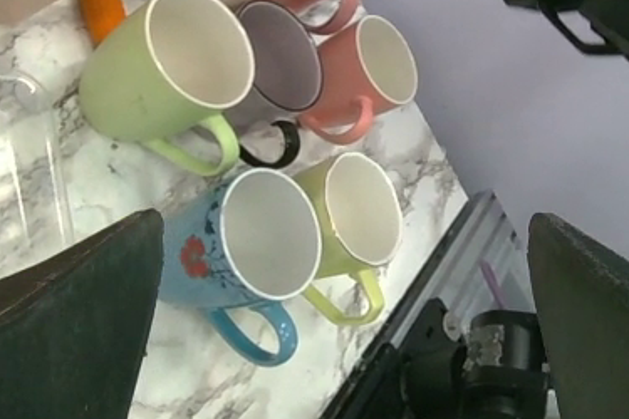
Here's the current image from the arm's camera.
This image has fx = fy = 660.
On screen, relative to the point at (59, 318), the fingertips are higher.
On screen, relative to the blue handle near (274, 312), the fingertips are higher.
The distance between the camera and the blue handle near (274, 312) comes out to 16 in.
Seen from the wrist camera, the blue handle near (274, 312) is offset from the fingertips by 2 in left.
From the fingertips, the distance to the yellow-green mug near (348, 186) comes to 13 in.
